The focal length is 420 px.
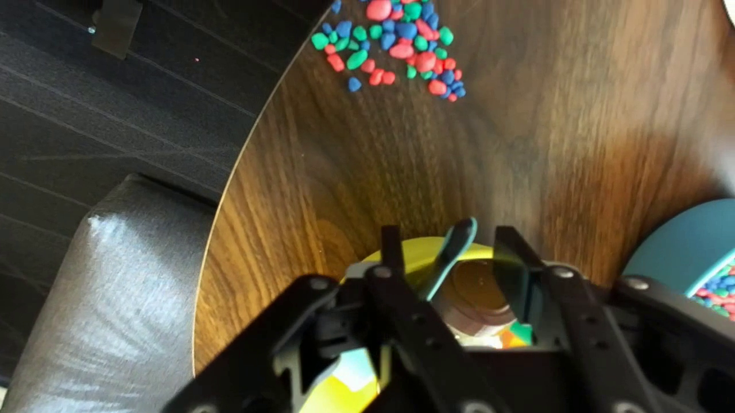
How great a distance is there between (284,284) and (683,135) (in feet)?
0.848

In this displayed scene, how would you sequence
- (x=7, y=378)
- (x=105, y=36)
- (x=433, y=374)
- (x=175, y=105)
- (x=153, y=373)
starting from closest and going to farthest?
(x=433, y=374) → (x=105, y=36) → (x=153, y=373) → (x=175, y=105) → (x=7, y=378)

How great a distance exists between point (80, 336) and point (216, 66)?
0.702m

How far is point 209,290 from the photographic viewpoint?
0.793 ft

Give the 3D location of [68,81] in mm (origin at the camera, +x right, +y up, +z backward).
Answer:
(-713, 299, -992)

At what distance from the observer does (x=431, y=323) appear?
95mm

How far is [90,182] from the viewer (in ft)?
3.652

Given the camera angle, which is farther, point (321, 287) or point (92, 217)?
point (92, 217)

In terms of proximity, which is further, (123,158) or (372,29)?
(123,158)

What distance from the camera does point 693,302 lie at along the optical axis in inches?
4.37

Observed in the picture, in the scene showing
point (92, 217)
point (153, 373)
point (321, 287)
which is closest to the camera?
point (321, 287)

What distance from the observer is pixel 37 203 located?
1113 millimetres

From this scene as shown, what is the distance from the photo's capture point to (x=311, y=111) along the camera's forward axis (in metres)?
0.207

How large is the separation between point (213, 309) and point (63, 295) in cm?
88.2

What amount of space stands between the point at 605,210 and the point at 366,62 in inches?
7.24

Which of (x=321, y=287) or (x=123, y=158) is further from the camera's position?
(x=123, y=158)

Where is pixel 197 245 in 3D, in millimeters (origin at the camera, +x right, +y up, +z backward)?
(-399, -87, -972)

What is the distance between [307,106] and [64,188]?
3.903ft

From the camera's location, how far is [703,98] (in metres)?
0.249

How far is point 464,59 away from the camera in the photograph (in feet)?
0.690

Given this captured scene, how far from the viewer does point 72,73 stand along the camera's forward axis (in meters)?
0.987

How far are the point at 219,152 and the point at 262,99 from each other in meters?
0.187

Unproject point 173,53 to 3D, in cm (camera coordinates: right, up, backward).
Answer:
(-47.7, 37.5, -102.1)
